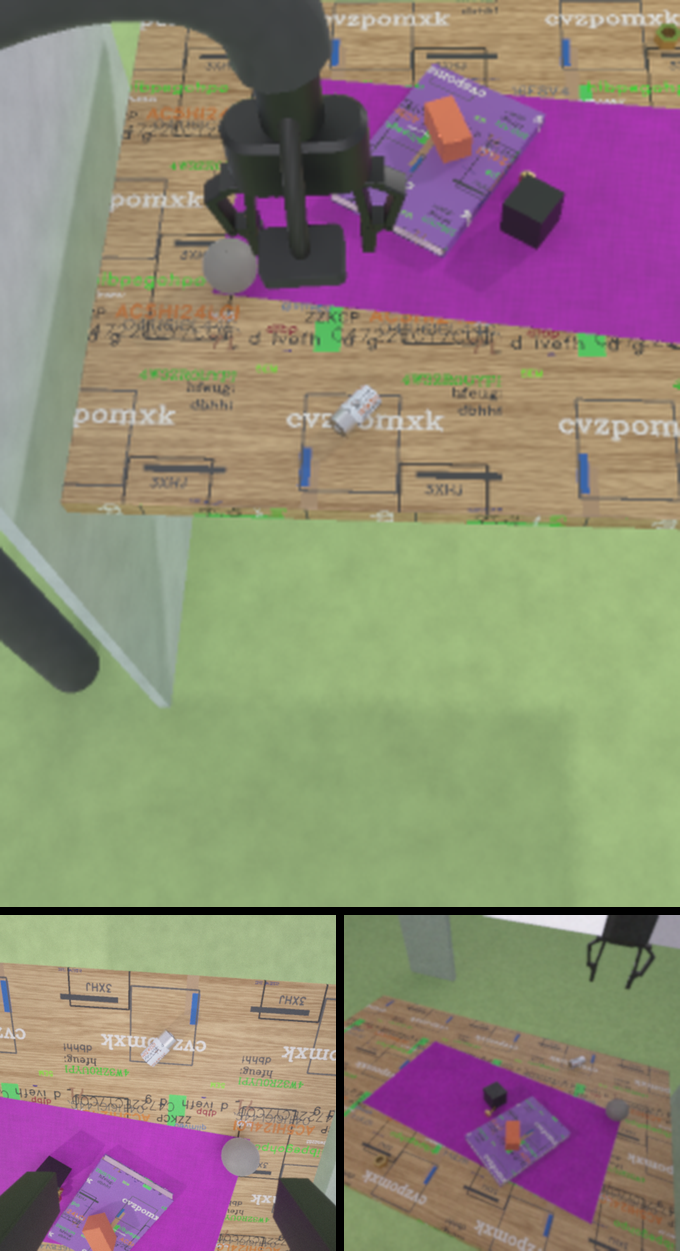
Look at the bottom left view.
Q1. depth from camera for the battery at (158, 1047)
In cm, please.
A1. 31.4

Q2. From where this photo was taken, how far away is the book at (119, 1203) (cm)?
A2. 40.7

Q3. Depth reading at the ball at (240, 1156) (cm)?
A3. 33.2

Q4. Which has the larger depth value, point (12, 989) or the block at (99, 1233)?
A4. block at (99, 1233)

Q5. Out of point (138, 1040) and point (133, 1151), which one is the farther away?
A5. point (133, 1151)

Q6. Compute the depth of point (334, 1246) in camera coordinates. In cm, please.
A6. 5.3

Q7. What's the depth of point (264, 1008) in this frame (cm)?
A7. 32.0

